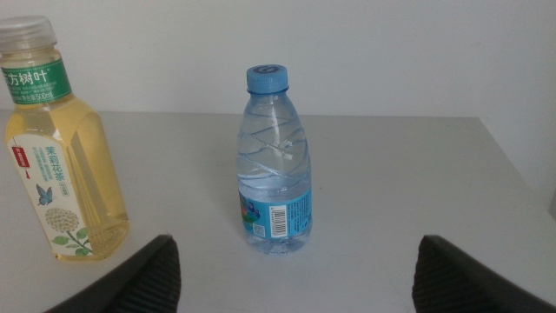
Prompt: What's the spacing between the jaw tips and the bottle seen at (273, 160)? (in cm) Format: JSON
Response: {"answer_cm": 19.8}

